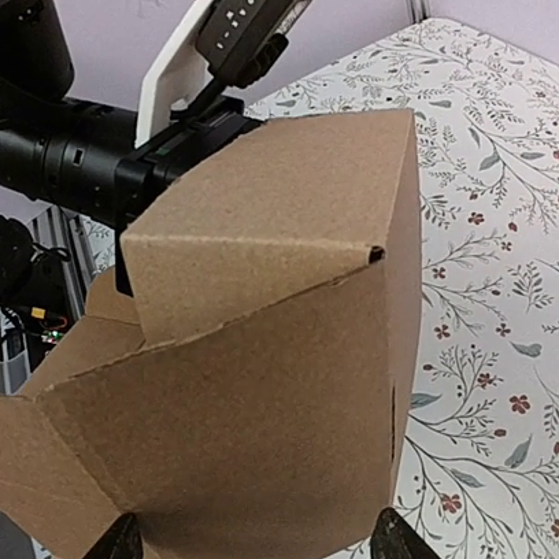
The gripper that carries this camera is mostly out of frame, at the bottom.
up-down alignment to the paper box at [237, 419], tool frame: Up: 3 centimetres.
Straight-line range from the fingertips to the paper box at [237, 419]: 3 centimetres.
